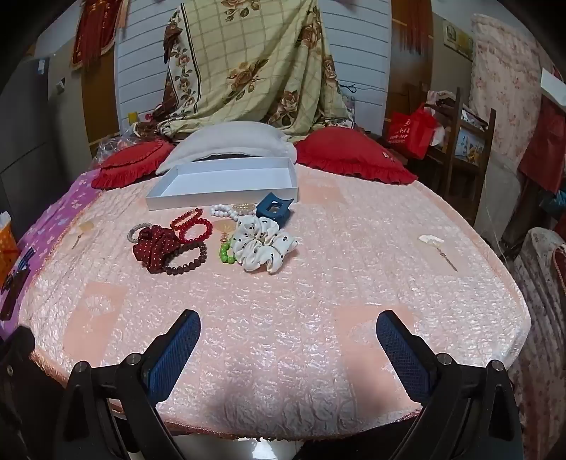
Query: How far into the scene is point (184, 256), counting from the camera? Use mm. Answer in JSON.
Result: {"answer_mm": 311}
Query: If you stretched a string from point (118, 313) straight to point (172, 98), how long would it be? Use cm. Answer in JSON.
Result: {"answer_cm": 117.8}
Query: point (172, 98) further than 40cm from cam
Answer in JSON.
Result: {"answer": true}
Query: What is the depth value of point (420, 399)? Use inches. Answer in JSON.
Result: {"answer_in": 2.2}
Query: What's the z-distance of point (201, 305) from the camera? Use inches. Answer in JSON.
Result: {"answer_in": 9.7}
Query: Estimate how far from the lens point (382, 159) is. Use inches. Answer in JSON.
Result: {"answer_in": 21.9}
